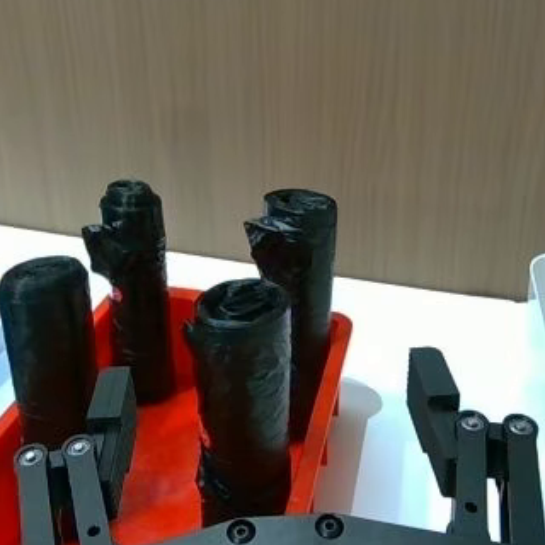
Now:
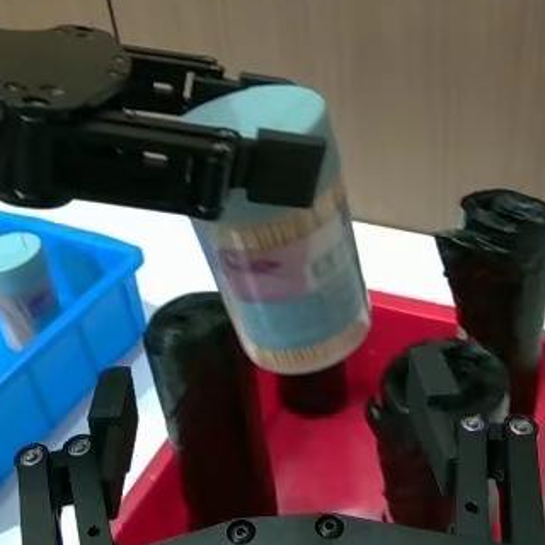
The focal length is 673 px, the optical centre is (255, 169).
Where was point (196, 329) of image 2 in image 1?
[44, 280]
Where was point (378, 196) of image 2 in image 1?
[209, 229]
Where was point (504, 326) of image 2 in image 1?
[299, 295]
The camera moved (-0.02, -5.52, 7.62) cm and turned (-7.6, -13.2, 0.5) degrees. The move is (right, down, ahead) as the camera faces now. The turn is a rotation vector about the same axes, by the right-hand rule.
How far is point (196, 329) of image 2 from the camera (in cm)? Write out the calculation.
Same point in image 1: (44, 280)
Lens distortion: small
Without the rotation = (44, 280) rotated by (7.6, 13.2, -0.5) degrees = (208, 188)
Disparity in y = 188 − 329 = -141 px
Pixels from centre = 188 − 169 = 19 px
Depth = (focal length × move down − pixels from centre × move ahead) / disparity = (673 × (-5.52) − 19 × 7.62) / (-141) = (-3714.96 − 144.78) / (-141) = -3859.74 / (-141) = 27.4 cm
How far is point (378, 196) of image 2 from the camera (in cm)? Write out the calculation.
Same point in image 1: (209, 229)
Lens distortion: small
Without the rotation = (209, 229) rotated by (7.6, 13.2, -0.5) degrees = (365, 139)
Disparity in y = 139 − 196 = -57 px
Pixels from centre = 139 − 169 = -30 px
Depth = (focal length × move down − pixels from centre × move ahead) / disparity = (673 × (-5.52) − (-30) × 7.62) / (-57) = (-3714.96 − (-228.6)) / (-57) = -3486.36 / (-57) = 61.2 cm
